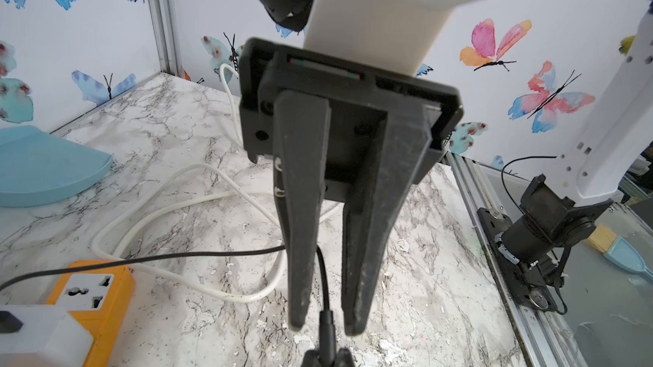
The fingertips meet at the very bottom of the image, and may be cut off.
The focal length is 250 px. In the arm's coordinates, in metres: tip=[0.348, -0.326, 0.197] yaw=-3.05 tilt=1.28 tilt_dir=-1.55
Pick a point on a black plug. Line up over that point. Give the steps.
Black plug: at (328, 345)
Spot straight below the gripper: (321, 359)
Error right in the picture: about 0.000 m
Error up in the picture: about 0.001 m
Picture right, in the arm's axes = (cos(yaw), sin(yaw)) = (cos(-3.05), sin(-3.05)) = (-0.996, -0.091)
Picture up, in the arm's axes = (-sin(yaw), cos(yaw)) = (0.091, -0.996)
Move = error right * picture right + error up * picture up = 0.000 * (-0.996, -0.091) + 0.001 * (0.091, -0.996) = (0.000, -0.001) m
Target = tip + move = (0.348, -0.326) + (0.000, -0.001) = (0.348, -0.327) m
Length of the move = sqrt(0.000^2 + (-0.001)^2) = 0.001 m
Lined up before the move (within 0.02 m)? 0.001 < 0.02, so yes
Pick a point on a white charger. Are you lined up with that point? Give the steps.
White charger: at (41, 353)
Spot straight below the gripper: (321, 359)
Error right in the picture: about -0.158 m
Error up in the picture: about 0.026 m
Picture right, in the arm's axes = (cos(yaw), sin(yaw)) = (cos(-3.05), sin(-3.05)) = (-0.996, -0.091)
Picture up, in the arm's axes = (-sin(yaw), cos(yaw)) = (0.091, -0.996)
Move = error right * picture right + error up * picture up = -0.158 * (-0.996, -0.091) + 0.026 * (0.091, -0.996) = (0.160, -0.012) m
Target = tip + move = (0.348, -0.326) + (0.160, -0.012) = (0.508, -0.338) m
Length of the move = sqrt(0.160^2 + (-0.012)^2) = 0.160 m
Lined up (within 0.02 m)? 0.160 >= 0.02, so no
